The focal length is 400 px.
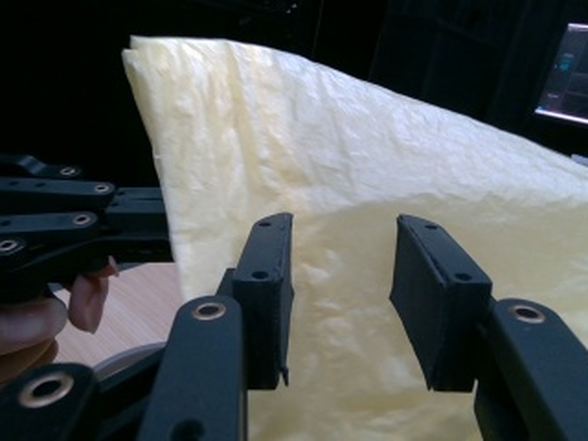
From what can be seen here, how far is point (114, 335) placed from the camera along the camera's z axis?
483mm

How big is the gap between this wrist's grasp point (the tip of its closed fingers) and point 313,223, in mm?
33

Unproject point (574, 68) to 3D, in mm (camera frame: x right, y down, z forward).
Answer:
(1074, -582, 1477)

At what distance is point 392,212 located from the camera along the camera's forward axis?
0.468ft

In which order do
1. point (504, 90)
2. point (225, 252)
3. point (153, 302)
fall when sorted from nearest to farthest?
1. point (225, 252)
2. point (153, 302)
3. point (504, 90)

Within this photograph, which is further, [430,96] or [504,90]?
[504,90]

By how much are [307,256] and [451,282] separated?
2.96 inches

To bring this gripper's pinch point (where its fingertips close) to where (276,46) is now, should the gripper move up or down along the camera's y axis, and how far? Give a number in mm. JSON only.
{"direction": "up", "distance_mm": 633}

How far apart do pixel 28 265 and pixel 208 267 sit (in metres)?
0.057

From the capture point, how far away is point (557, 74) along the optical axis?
1.515 metres

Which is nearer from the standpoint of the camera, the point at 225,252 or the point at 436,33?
the point at 225,252

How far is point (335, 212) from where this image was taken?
14.5cm

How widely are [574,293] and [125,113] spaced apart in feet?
4.106

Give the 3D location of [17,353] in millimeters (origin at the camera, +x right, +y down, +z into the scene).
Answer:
(-104, 50, 153)

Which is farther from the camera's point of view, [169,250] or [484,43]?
[484,43]

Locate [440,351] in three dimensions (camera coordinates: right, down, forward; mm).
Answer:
(28, 25, 75)

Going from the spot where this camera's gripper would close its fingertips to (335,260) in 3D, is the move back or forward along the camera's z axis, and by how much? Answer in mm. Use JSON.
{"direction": "forward", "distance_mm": 28}

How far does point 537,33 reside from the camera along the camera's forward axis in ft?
5.732

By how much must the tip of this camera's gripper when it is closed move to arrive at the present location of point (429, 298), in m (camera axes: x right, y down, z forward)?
(0.014, 0.007, -0.032)

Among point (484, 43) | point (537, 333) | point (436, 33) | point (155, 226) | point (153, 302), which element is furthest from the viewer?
point (484, 43)

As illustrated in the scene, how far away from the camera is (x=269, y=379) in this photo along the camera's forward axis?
0.076m

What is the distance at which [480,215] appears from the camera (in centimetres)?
14.5

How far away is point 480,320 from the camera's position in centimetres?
7.2

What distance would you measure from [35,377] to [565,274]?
16.1 cm

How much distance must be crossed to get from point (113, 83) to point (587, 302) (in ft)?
4.032

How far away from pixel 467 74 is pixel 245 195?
180.2 cm

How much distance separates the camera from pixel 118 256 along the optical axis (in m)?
0.145
